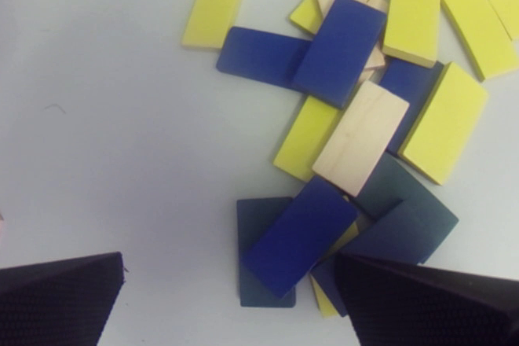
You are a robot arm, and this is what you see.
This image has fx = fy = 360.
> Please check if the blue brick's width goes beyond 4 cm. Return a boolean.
false
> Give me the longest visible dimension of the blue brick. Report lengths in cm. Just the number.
4.3
